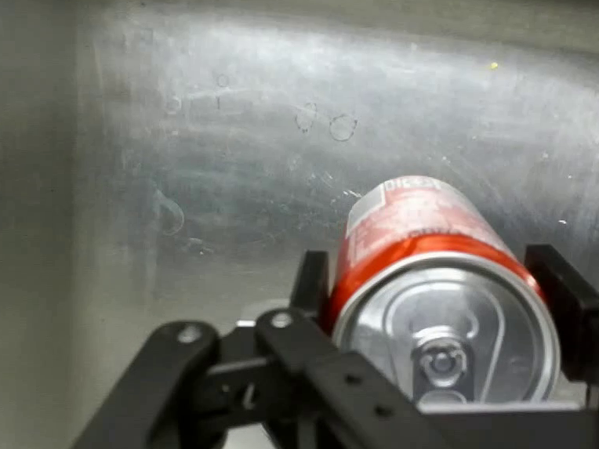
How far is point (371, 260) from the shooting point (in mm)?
142

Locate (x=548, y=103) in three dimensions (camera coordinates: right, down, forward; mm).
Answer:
(146, -71, 329)

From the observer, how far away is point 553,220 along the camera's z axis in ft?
1.15

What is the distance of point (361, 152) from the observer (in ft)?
1.16

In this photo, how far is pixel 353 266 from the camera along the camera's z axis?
14.8 cm

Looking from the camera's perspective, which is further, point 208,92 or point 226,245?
point 226,245

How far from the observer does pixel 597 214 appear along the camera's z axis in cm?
34.3

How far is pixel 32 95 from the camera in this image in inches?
11.72

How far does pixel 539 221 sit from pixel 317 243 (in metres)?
0.14

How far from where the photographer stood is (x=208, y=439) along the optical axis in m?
0.12

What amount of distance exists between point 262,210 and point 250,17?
11.8cm

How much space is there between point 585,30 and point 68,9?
284mm

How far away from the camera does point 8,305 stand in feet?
1.01

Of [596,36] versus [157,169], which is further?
[157,169]

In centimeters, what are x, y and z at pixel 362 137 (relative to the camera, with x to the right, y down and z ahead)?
(3.9, -5.4, 35.0)

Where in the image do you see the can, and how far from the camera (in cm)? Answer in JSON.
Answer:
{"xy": [457, 300], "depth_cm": 13.6}

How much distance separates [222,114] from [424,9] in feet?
0.44

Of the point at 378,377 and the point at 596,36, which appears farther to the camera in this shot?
the point at 596,36
